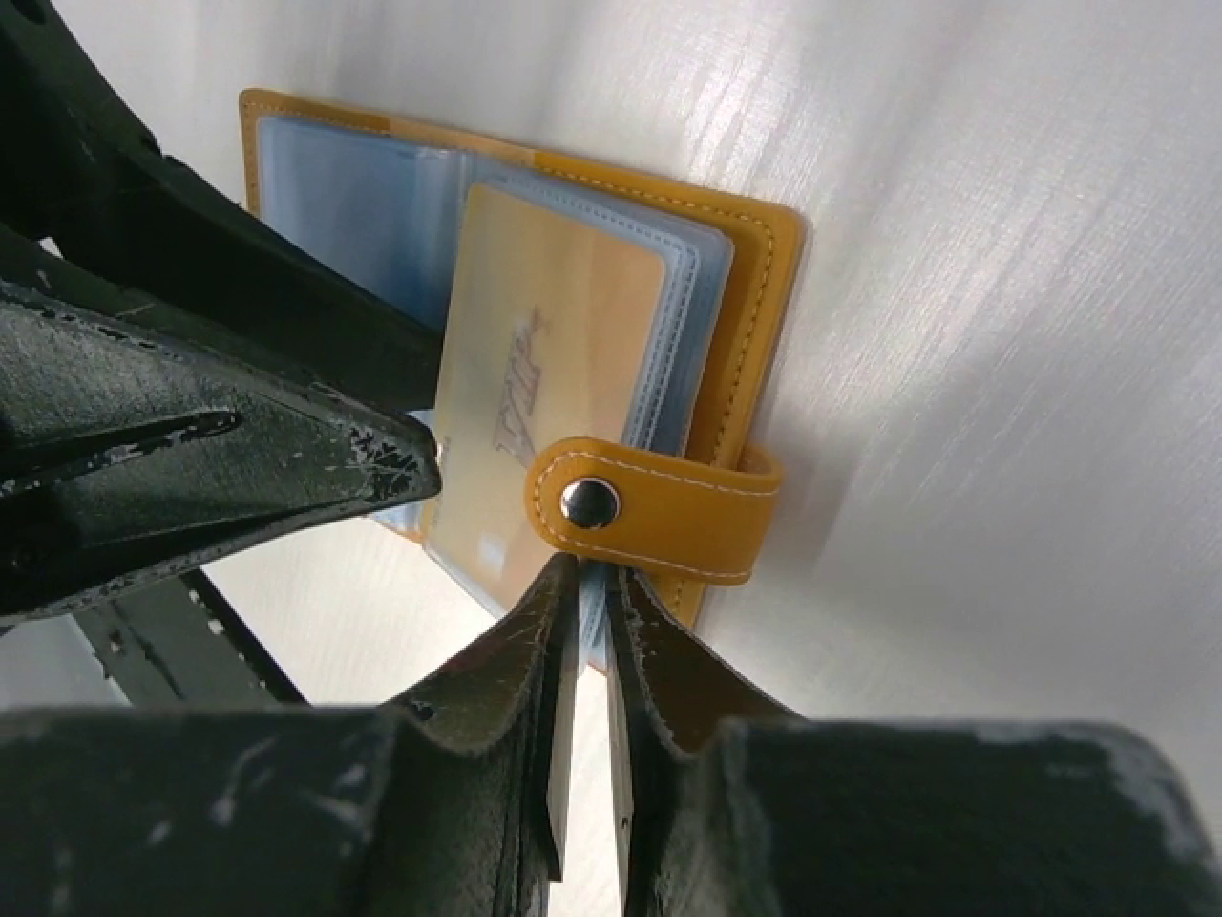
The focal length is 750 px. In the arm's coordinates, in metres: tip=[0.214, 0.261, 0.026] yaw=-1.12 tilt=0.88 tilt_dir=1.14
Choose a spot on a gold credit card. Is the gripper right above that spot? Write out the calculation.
Gold credit card: at (554, 300)
Spot straight below the gripper: (633, 547)
Error right in the image ≈ -0.009 m
Error up in the image ≈ 0.051 m
Image right, in the arm's axes = (cos(yaw), sin(yaw)) = (cos(-1.12), sin(-1.12)) = (0.436, -0.900)
Image up, in the arm's axes = (-sin(yaw), cos(yaw)) = (0.900, 0.436)
Move = error right × image right + error up × image up = -0.009 × (0.436, -0.900) + 0.051 × (0.900, 0.436) = (0.042, 0.030) m
Goal = tip + move = (0.214, 0.261) + (0.042, 0.030) = (0.256, 0.291) m
Length of the move = √(0.042² + 0.030²) = 0.052 m
Lined up (within 0.02 m)? 0.052 ≥ 0.02, so no
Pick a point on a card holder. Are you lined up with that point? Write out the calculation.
Card holder: at (694, 516)
Spot straight below the gripper: (633, 547)
Error right in the image ≈ 0.026 m
Error up in the image ≈ 0.017 m
Image right, in the arm's axes = (cos(yaw), sin(yaw)) = (cos(-1.12), sin(-1.12)) = (0.436, -0.900)
Image up, in the arm's axes = (-sin(yaw), cos(yaw)) = (0.900, 0.436)
Move = error right × image right + error up × image up = 0.026 × (0.436, -0.900) + 0.017 × (0.900, 0.436) = (0.027, -0.016) m
Goal = tip + move = (0.214, 0.261) + (0.027, -0.016) = (0.241, 0.245) m
Length of the move = √(0.027² + (-0.016)²) = 0.031 m
Lined up (within 0.02 m)? 0.031 ≥ 0.02, so no
